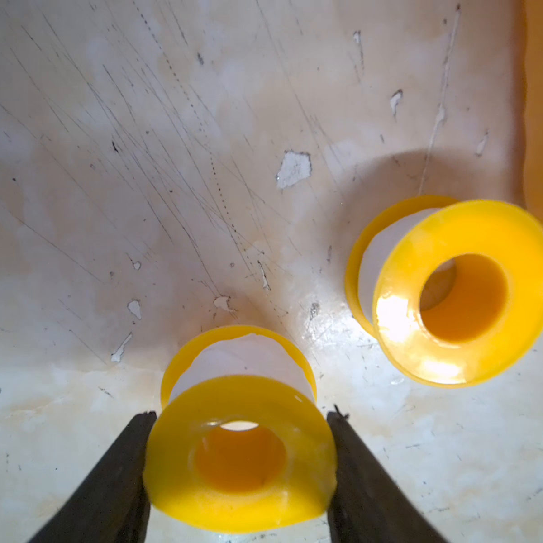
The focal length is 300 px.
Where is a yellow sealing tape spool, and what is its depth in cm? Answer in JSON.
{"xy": [454, 344], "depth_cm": 9.5}
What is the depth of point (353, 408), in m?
0.130
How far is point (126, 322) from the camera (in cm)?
12.3
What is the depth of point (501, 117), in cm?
10.2
